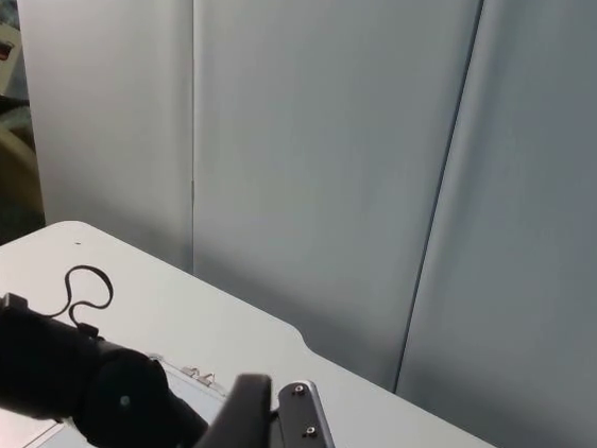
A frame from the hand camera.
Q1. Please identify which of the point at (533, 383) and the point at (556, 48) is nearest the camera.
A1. the point at (556, 48)

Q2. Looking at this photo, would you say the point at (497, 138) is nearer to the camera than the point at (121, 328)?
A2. yes

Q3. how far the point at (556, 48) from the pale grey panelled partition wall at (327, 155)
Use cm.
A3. 29.9 cm

